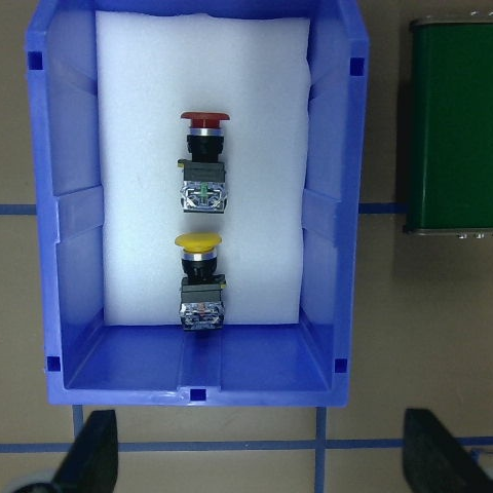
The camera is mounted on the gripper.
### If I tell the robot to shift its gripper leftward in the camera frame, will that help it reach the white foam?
yes

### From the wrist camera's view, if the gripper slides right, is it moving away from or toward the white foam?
away from

